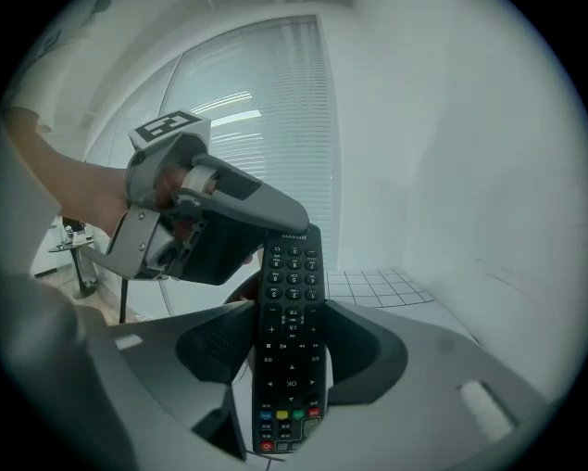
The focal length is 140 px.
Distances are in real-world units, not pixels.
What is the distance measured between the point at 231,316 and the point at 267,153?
612 millimetres

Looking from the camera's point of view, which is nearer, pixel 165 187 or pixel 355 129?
pixel 165 187

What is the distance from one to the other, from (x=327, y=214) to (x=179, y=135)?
0.526m

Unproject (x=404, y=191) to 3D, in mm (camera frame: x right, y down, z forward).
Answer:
(428, -170, 450)

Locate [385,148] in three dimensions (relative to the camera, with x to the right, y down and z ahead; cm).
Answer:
(35.3, -33.3, 43.3)

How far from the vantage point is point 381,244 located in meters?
0.499

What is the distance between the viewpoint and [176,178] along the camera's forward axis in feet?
0.265

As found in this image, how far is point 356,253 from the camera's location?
0.520m

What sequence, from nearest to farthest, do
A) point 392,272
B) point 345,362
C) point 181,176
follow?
point 345,362 → point 181,176 → point 392,272

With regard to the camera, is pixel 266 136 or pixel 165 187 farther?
pixel 266 136

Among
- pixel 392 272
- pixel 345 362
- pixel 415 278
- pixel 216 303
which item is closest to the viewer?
pixel 345 362

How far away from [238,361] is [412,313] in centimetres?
39.7

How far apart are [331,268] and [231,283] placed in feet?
1.582

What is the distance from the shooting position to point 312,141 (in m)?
0.498

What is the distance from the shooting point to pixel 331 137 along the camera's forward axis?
1.540 ft

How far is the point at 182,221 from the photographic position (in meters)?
0.099

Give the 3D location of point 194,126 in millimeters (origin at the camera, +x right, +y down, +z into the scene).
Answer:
(-79, -88, 81)

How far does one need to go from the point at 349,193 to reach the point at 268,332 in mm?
512

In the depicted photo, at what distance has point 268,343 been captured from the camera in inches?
3.13

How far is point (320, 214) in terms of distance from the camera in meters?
0.554

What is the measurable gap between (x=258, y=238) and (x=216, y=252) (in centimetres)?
3.8

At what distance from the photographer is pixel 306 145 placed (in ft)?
1.660

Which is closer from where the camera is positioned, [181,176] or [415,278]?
[181,176]
